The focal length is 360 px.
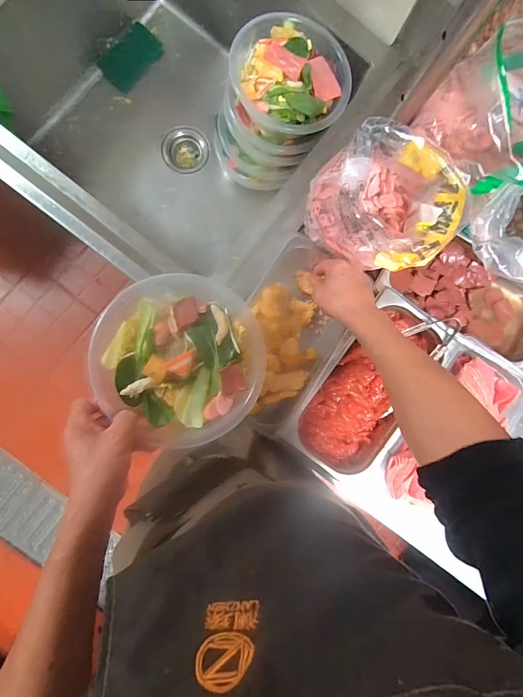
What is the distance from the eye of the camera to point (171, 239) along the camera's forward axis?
0.885 meters

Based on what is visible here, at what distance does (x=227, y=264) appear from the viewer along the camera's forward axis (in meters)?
0.696

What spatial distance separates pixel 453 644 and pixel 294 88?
2.616ft

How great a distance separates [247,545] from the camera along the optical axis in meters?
0.301

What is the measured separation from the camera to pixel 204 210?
91.6cm

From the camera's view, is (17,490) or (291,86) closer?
(291,86)

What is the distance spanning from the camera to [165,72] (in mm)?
916

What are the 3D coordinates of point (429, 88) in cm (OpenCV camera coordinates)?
(22.2, -34.4, 47.8)

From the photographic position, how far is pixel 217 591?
0.261 metres

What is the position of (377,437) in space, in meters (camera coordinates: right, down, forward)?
(0.209, 0.160, 0.649)

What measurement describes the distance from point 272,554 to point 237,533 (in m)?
0.038

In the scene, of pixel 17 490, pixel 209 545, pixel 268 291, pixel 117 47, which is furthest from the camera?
pixel 17 490

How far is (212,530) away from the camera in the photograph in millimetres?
318

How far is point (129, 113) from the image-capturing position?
0.931 meters

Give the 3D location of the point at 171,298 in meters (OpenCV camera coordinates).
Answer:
(-0.126, -0.070, 0.508)

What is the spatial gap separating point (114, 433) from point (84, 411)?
5.5 centimetres

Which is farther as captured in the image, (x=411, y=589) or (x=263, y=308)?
(x=263, y=308)

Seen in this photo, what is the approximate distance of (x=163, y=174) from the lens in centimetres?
90.4

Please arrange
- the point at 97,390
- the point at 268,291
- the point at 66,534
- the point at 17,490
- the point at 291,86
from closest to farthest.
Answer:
the point at 66,534 → the point at 97,390 → the point at 268,291 → the point at 291,86 → the point at 17,490

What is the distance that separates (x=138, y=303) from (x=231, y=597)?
0.370 m

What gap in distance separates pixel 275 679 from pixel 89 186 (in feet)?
3.452

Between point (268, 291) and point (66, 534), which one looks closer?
point (66, 534)

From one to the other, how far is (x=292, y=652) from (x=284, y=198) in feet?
2.045
